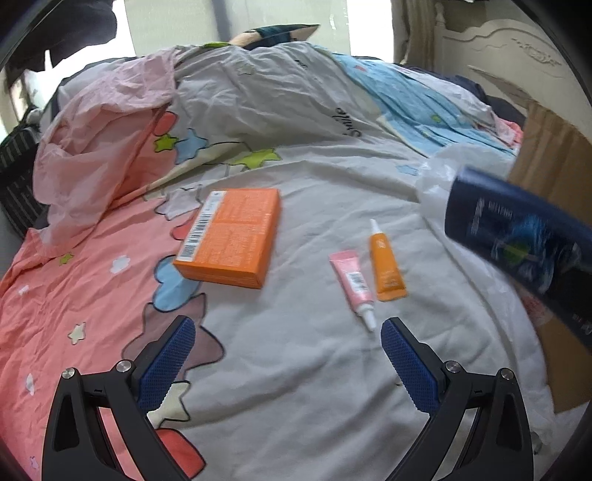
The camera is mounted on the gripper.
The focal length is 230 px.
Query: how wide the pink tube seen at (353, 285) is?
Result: 1.9 centimeters
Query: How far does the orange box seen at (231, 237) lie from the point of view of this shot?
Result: 18.5 centimeters
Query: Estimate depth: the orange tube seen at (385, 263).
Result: 17.3 centimeters
